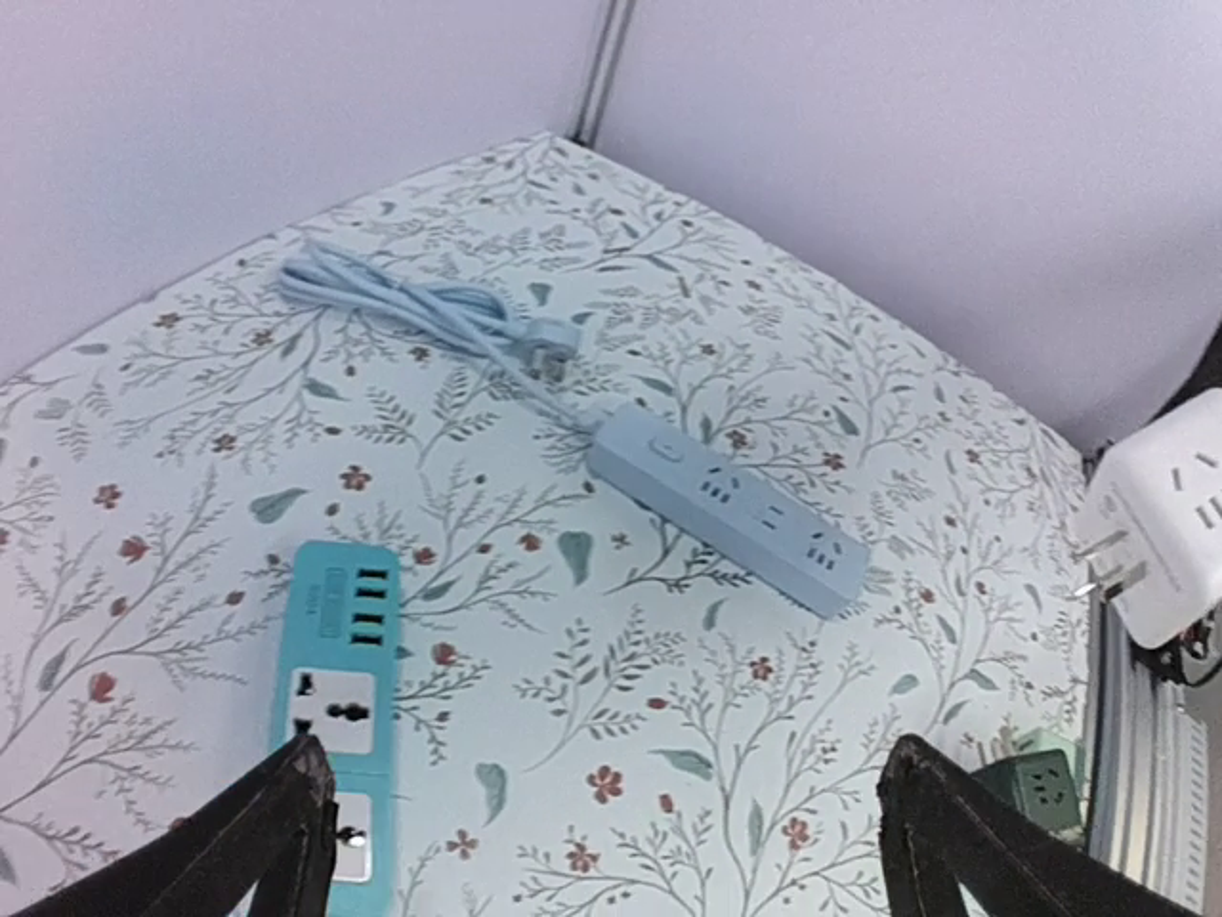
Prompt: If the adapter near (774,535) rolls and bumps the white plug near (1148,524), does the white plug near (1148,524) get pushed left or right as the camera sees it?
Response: Right.

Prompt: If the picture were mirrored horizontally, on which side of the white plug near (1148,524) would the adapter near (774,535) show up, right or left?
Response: Right.

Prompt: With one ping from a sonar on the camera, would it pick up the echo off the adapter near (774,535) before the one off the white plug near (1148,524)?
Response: No.

